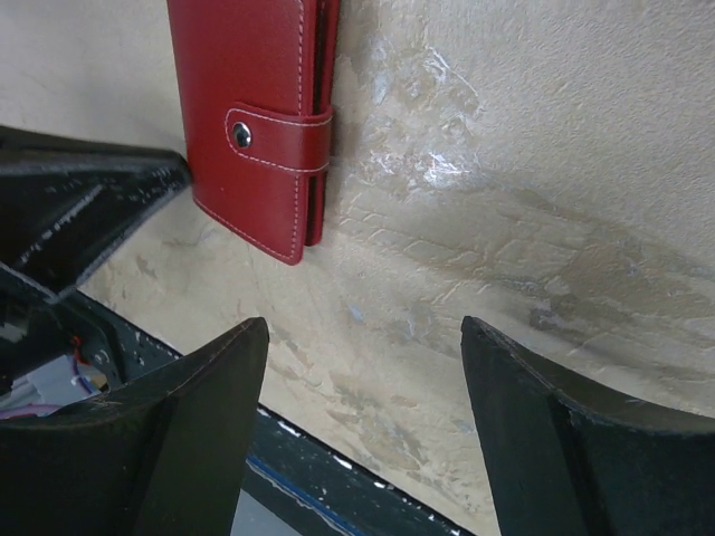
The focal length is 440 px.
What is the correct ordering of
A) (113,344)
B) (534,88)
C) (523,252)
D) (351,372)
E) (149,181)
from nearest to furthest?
(534,88) < (523,252) < (149,181) < (351,372) < (113,344)

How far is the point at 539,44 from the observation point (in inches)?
4.56

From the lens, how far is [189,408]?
0.085m

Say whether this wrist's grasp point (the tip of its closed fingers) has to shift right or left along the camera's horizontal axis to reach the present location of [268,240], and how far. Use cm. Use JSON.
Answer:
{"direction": "left", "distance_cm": 4.0}

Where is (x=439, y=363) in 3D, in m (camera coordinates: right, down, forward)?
(0.031, 0.037, 0.186)

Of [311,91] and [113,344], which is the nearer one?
[311,91]

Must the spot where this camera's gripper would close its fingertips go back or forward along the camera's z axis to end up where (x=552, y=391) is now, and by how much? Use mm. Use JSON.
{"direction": "back", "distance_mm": 66}

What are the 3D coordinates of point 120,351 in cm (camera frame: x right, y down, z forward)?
(-22.5, 7.0, 39.8)

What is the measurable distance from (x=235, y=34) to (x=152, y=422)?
0.431 feet

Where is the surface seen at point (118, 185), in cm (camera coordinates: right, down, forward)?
(-10.8, -3.9, 19.0)

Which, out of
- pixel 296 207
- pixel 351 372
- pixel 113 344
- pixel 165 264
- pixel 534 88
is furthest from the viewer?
pixel 113 344

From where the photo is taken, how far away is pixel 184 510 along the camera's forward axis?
8.3 cm

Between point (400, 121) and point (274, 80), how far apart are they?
0.146 feet

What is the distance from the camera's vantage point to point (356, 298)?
19.8cm

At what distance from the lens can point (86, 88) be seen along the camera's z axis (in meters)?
0.252

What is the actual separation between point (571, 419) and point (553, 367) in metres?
0.029

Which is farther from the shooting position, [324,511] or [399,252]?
[324,511]

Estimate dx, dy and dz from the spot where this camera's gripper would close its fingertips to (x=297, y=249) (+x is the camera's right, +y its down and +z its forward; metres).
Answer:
(-0.027, -0.028, 0.031)

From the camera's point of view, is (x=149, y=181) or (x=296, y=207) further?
(x=149, y=181)

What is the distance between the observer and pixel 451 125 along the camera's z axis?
0.139 metres

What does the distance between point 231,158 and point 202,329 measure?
0.157 meters

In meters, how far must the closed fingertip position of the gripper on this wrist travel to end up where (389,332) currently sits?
0.048

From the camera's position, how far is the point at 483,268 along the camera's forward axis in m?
0.155

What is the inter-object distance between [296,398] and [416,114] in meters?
0.184

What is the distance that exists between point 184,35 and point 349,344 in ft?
0.483

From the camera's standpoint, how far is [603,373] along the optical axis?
146mm

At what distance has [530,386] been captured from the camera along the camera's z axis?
87 millimetres
